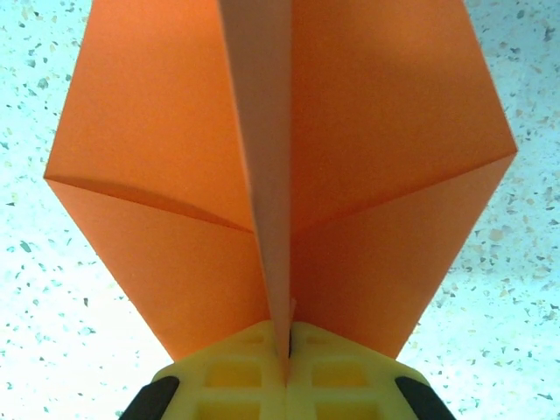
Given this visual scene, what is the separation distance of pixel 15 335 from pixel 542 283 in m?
0.193

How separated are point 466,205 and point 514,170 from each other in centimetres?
4.5

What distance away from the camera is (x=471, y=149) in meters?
0.072

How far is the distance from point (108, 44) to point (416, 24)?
0.204ft

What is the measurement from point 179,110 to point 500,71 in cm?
9.4

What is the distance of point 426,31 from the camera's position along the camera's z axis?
6.9 centimetres

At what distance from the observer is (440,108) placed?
71mm

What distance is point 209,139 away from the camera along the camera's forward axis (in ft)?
0.226

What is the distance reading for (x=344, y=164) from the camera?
0.234 feet

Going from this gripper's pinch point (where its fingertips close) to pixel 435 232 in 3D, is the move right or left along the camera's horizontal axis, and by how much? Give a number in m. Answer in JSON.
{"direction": "right", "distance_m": 0.034}

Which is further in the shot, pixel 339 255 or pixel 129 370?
pixel 129 370

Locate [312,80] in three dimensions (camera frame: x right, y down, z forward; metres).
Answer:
(0.006, -0.027, 0.069)

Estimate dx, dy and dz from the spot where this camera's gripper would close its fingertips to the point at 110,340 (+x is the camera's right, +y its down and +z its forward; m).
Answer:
(-0.066, 0.014, 0.036)

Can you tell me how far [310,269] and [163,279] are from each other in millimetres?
34

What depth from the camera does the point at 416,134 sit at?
2.80 inches

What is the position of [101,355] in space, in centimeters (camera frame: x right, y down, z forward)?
(-7.0, 5.5, 13.1)

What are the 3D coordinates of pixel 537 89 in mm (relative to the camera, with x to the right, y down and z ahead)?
(77, -37, 101)

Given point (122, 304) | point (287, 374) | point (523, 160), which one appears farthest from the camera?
point (122, 304)

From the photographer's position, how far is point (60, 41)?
0.109 metres

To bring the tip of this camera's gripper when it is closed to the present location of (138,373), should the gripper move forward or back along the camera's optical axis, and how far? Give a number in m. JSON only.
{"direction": "forward", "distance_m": 0.038}

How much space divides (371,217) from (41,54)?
0.117 meters

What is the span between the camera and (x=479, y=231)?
0.111 meters

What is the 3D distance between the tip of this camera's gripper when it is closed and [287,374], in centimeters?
2.9

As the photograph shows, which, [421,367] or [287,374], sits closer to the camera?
[287,374]

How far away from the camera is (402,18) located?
0.224 ft

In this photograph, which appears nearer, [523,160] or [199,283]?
[199,283]

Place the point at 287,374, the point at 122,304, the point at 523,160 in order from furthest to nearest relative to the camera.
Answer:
the point at 122,304 → the point at 523,160 → the point at 287,374
